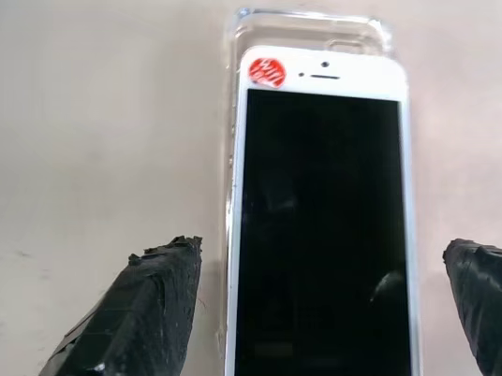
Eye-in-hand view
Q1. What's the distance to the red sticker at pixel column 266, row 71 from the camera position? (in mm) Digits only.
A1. 113

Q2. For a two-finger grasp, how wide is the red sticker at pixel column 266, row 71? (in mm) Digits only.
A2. 12

